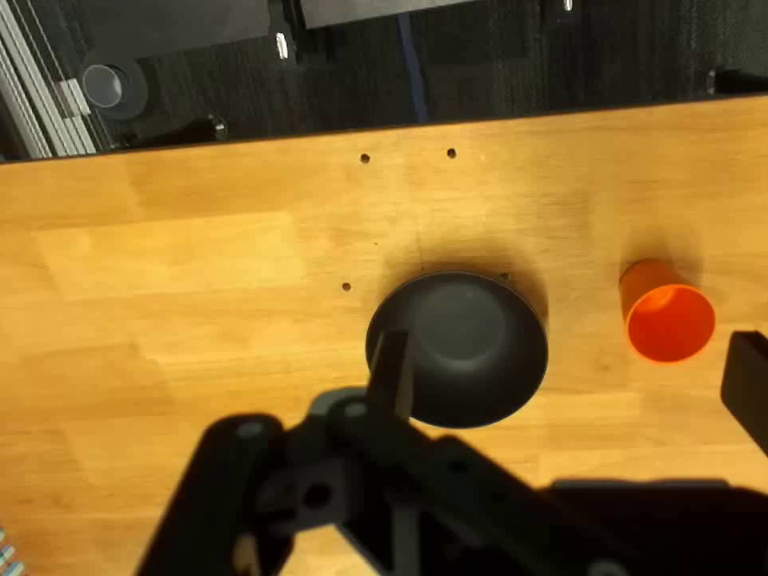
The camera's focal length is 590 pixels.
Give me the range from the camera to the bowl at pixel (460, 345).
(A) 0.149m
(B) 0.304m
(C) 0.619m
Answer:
C
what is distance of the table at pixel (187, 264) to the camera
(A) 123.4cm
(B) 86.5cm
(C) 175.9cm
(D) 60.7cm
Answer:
D
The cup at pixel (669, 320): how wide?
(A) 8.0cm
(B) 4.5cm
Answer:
A
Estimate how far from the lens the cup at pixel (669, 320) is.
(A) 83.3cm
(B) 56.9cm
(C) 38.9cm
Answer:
B
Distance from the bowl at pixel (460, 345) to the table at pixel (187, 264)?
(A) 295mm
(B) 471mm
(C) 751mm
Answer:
A
